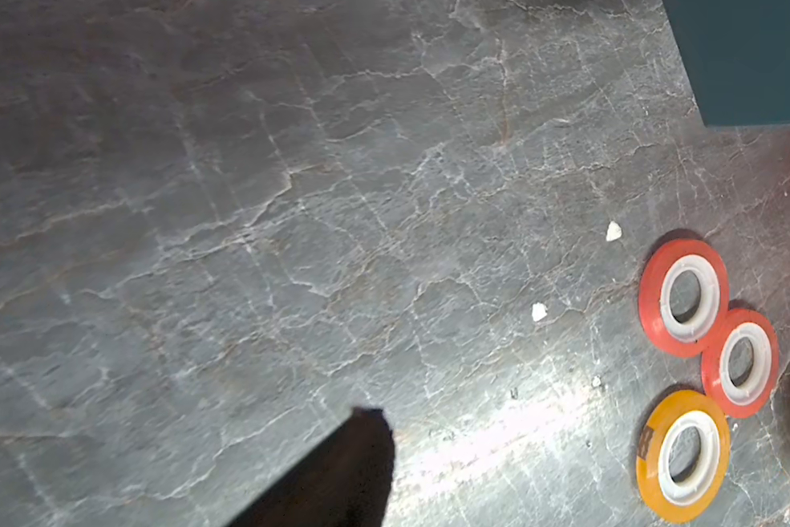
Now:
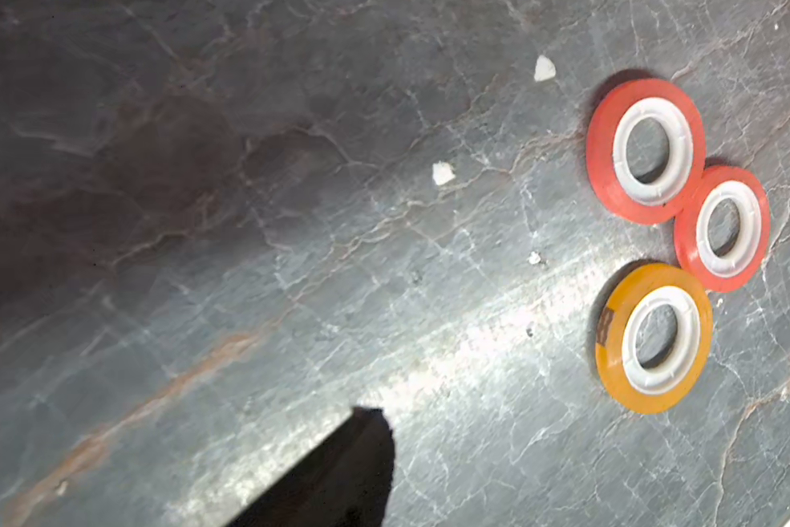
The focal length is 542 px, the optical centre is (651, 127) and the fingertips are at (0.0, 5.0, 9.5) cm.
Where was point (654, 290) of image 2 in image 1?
[685, 413]
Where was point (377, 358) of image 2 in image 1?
[482, 457]
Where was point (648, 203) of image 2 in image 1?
[683, 339]
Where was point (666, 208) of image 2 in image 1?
[697, 344]
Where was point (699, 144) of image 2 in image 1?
[724, 291]
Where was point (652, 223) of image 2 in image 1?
[685, 356]
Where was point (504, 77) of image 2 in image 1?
[585, 238]
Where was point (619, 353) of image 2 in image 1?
[656, 466]
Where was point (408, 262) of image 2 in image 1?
[509, 381]
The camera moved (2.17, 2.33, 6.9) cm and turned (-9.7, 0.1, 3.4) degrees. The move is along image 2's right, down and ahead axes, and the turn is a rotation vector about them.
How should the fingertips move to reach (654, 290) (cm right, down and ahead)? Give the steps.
Same point in image 1: (685, 413)
Lens distortion: small
Without the rotation = (685, 413) rotated by (9.7, -0.1, -3.4) degrees = (695, 302)
Shift in x = 695 − 654 = 41 px
Pixels from centre = 695 − 651 = 44 px
Depth = (focal length × move right − pixels from centre × move ahead) ÷ shift = (542 × 2.17 − 44 × 6.9) ÷ 41 = (1176.14 − 303.6) ÷ 41 = 872.54 ÷ 41 = 21.3 cm
Right of the camera ≈ 0.1 cm
Down from the camera ≈ 6.1 cm
From the fingertips = (right, down, depth) − fingertips = (0.1, 6.1, 21.3) − (0.0, 5.0, 9.5) = (0.1, 1.1, 11.8) cm
Between the fingers? no
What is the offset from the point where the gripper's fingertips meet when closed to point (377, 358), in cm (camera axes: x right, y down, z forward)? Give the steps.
Same point in image 1: (482, 457)
Lens distortion: small
Without the rotation = (482, 457) rotated by (9.7, -0.1, -3.4) degrees = (511, 351)
Shift in x = 511 − 377 = 134 px
Pixels from centre = 511 − 651 = -140 px
Depth = (focal length × move right − pixels from centre × move ahead) ÷ shift = (542 × 2.17 − (-140) × 6.9) ÷ 134 = (1176.14 − (-966)) ÷ 134 = 2142.14 ÷ 134 = 16.0 cm
Right of the camera ≈ -8.1 cm
Down from the camera ≈ 6.4 cm
From the fingertips = (right, down, depth) − fingertips = (-8.1, 6.4, 16.0) − (0.0, 5.0, 9.5) = (-8.1, 1.4, 6.5) cm
Between the fingers? no
